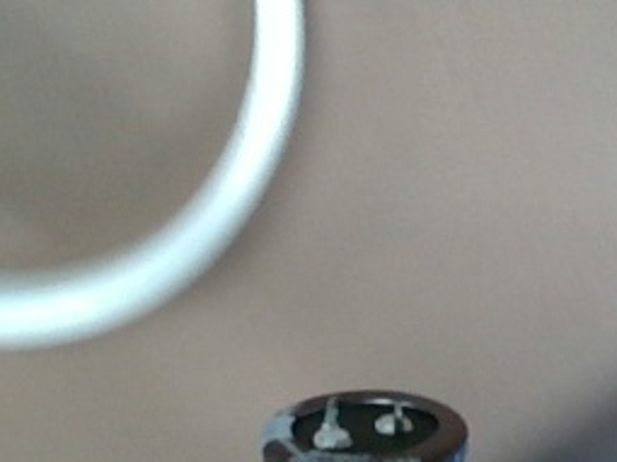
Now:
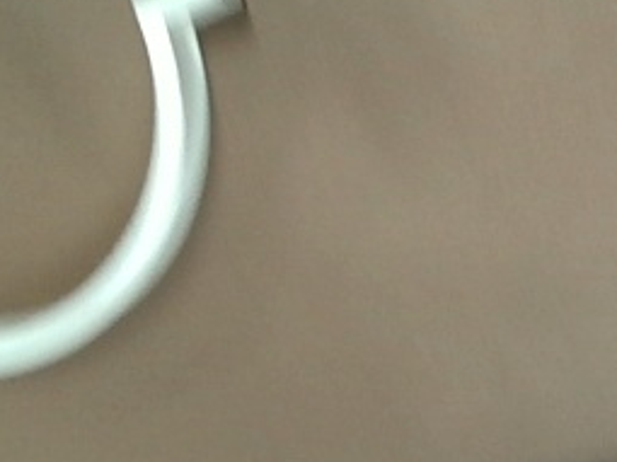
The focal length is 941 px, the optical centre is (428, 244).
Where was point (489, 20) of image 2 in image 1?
out of view
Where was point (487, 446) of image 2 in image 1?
out of view
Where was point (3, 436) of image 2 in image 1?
[146, 394]
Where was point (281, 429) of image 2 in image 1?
[464, 290]
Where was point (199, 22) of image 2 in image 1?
out of view
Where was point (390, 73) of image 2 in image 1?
out of view
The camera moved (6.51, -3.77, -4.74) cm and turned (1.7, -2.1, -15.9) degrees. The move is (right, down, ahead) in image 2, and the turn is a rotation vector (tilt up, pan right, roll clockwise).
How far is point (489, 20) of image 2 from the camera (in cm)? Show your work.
Same point in image 1: out of view, so can't triangulate
Depth ≈ 28.9 cm
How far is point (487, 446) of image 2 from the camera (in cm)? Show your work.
Same point in image 1: out of view, so can't triangulate
Depth ≈ 31.6 cm
